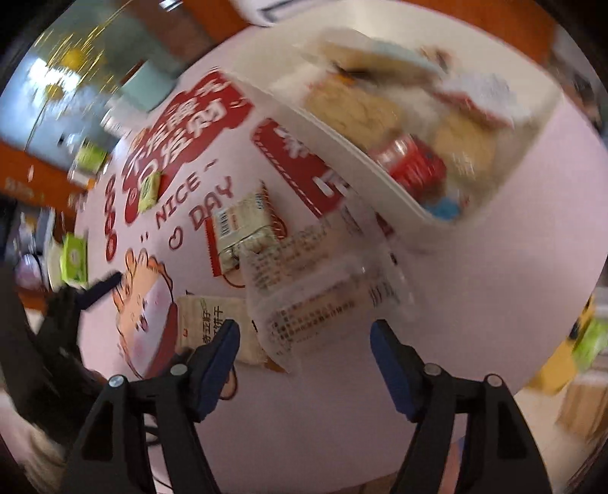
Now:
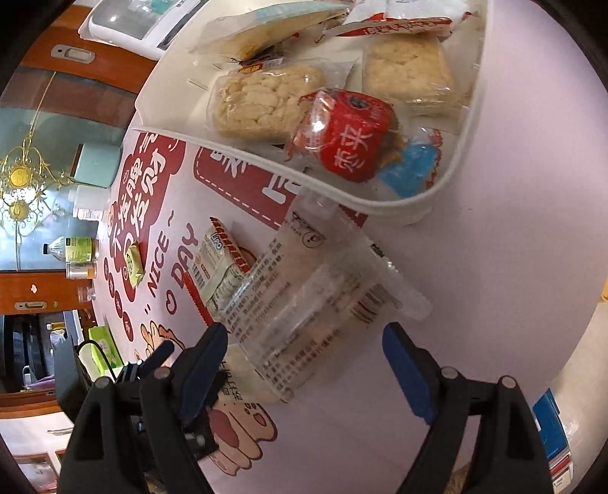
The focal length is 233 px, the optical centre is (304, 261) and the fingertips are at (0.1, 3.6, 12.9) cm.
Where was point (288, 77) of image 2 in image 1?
[381, 106]
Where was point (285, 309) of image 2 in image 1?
[315, 273]
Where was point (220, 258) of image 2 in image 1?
[256, 216]
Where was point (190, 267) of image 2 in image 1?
[217, 214]
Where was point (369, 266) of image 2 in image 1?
[386, 267]
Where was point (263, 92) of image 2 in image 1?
[357, 106]
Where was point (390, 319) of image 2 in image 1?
[385, 313]
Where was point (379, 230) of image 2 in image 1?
[397, 247]
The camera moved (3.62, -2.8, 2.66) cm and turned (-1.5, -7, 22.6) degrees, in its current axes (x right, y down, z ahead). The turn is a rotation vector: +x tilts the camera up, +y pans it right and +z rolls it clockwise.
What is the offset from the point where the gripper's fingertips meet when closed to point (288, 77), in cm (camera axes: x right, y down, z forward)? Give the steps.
Same point in image 1: (381, 106)
Lens distortion: too large to triangulate
Estimated depth ≈ 11.8 cm
Right of the camera ≈ -1.1 cm
Down from the camera ≈ -12.2 cm
Offset = (right, down, depth) − fingertips = (-1.1, -12.2, 11.8) − (0.1, 3.6, 12.9) = (-1.2, -15.8, -1.1) cm
Between the fingers? no
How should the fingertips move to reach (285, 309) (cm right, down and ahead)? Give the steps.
Same point in image 1: (315, 273)
Lens distortion: small
Corrected for the turn = (315, 273) rotated by (1.5, 7, -22.6) degrees = (346, 256)
Parallax in x = 346 − 285 = 61 px
Pixels from centre = 346 − 304 = 42 px
Depth = (focal length × move right − pixels from centre × move ahead) ÷ parallax = (233 × 3.62 − 42 × 2.66) ÷ 61 = (843.46 − 111.72) ÷ 61 = 731.74 ÷ 61 = 12.0 cm
Right of the camera = (x − centre x) × depth ÷ focal length = (285 − 304) × 12.0 ÷ 233 = -1.0 cm
Down from the camera = (y − centre y) × depth ÷ focal length = (309 − 261) × 12.0 ÷ 233 = 2.5 cm
Offset = (right, down, depth) − fingertips = (-1.0, 2.5, 12.0) − (0.1, 3.6, 12.9) = (-1.1, -1.1, -0.9) cm
Between the fingers? maybe
